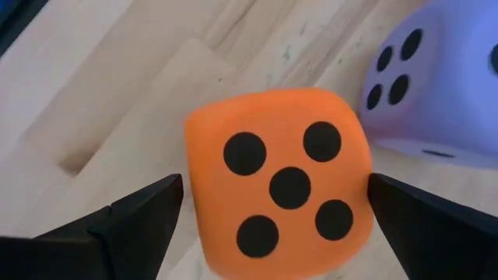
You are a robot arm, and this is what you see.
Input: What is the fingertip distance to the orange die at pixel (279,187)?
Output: 0.009 m
